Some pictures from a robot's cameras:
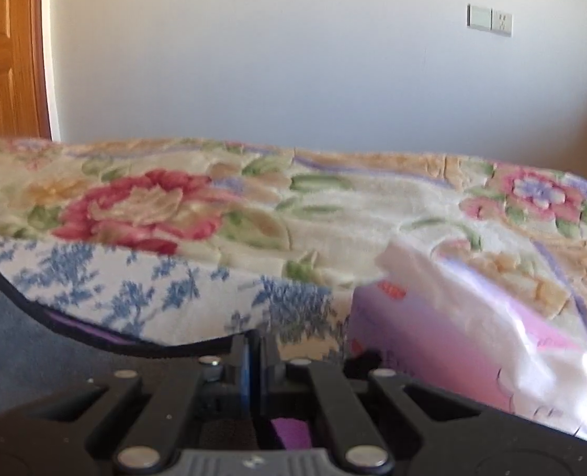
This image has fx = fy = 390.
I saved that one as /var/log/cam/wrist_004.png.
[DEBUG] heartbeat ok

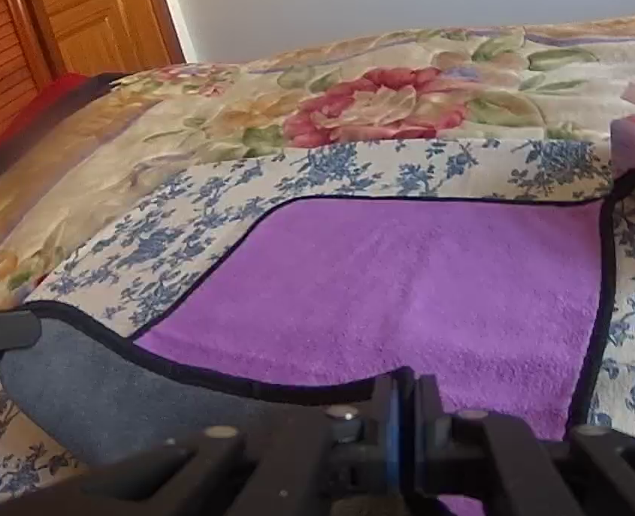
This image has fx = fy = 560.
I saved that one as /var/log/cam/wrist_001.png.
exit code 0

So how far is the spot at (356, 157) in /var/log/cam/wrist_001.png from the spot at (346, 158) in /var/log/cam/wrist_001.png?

Roughly 11mm in a straight line.

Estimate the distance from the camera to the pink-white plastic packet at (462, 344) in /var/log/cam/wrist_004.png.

165mm from the camera.

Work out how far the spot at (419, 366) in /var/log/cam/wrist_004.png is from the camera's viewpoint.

Around 179mm.

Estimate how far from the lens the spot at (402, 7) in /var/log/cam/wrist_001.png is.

Maybe 1609mm.

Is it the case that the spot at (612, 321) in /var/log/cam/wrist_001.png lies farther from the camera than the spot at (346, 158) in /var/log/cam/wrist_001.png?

no

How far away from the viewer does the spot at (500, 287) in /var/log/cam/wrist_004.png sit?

It's roughly 351mm from the lens.

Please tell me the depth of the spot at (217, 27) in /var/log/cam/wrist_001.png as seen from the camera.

It's about 1964mm away.

